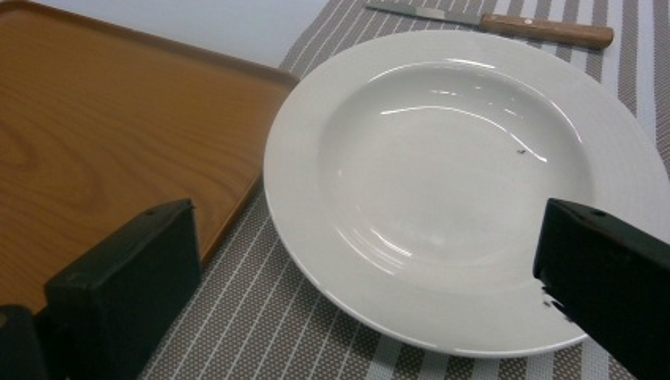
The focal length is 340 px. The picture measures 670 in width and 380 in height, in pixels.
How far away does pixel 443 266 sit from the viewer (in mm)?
183

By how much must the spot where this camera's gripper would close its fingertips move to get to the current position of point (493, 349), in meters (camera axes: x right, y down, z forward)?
(0.056, 0.059, 0.027)

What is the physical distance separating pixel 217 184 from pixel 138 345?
17.1cm

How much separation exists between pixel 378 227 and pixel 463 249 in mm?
48

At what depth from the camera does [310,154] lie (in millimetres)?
203

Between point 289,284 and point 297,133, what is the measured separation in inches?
3.47

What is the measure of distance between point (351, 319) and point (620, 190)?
0.507ft

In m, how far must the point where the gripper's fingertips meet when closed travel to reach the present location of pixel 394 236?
0.087

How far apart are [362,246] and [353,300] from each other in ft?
0.114

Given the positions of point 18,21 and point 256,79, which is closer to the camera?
point 256,79

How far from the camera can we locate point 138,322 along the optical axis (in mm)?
64

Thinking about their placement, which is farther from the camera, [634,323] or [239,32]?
[239,32]

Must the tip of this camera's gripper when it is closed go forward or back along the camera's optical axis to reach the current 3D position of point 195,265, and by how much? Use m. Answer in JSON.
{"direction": "back", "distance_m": 0.026}

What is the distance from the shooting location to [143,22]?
0.340 meters

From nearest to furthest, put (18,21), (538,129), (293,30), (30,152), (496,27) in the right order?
(538,129) → (30,152) → (496,27) → (293,30) → (18,21)

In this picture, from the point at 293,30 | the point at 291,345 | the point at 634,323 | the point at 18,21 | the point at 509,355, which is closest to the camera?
the point at 634,323

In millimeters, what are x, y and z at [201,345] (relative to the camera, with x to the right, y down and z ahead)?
(-69, 81, 177)

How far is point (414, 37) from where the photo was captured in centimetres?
24.4

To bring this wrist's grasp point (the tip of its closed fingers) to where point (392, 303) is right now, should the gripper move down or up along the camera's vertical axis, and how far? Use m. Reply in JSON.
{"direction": "down", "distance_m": 0.045}

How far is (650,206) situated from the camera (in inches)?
6.66

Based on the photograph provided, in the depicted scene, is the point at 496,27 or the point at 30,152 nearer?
the point at 30,152

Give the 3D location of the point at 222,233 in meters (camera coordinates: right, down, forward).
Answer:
(-0.066, 0.026, 0.203)

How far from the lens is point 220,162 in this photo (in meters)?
0.237

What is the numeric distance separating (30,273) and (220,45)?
0.225 m

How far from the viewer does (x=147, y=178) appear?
0.234m

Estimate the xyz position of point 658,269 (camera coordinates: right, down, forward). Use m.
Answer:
(0.058, 0.014, 0.061)

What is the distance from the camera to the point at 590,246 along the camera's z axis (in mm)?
74
